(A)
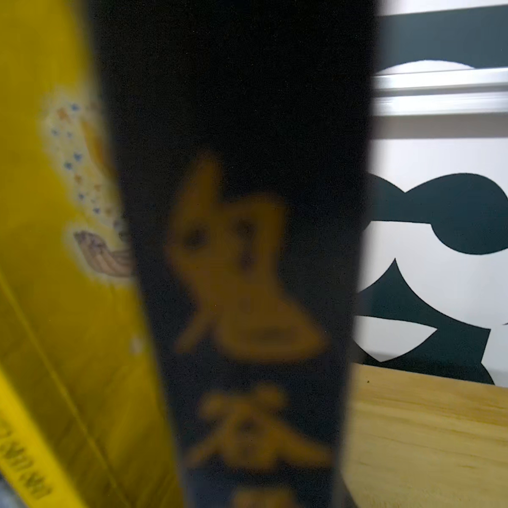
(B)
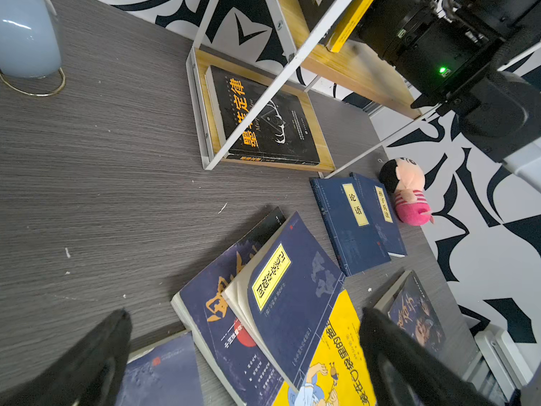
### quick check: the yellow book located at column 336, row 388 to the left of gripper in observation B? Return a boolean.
False

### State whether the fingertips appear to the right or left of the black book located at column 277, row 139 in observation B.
Left.

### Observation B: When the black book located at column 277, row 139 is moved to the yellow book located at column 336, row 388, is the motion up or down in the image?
Down.

